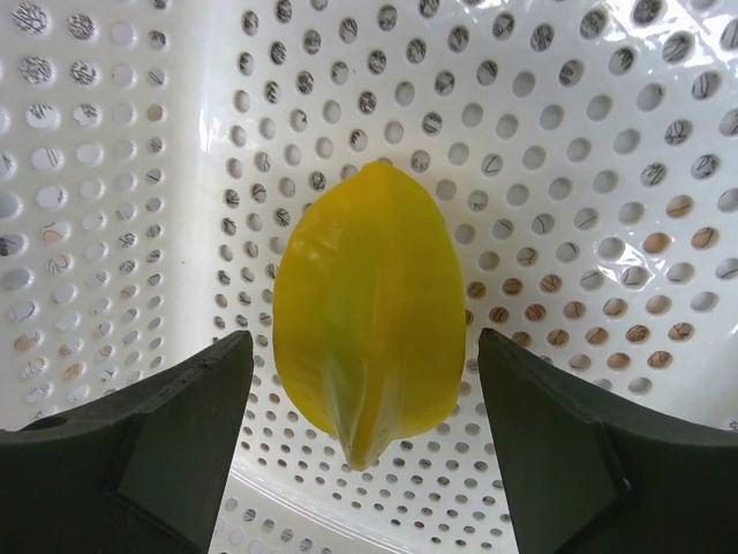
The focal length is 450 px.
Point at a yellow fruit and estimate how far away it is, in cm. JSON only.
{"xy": [370, 331], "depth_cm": 11.4}
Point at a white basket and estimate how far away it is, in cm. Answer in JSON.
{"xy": [175, 129], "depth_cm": 15.7}
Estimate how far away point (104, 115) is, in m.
0.13
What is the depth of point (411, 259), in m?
0.12
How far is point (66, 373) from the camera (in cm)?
16.2
